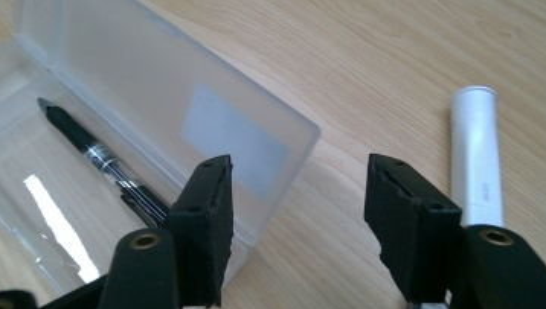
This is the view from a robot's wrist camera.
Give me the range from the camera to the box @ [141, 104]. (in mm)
I'd estimate 210 mm.
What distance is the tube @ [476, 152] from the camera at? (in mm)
185 mm or so.
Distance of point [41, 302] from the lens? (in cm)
Close to 16 cm.
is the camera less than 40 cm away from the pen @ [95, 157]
Yes
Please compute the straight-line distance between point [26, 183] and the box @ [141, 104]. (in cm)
They're about 8 cm apart.
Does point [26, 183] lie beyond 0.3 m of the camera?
No
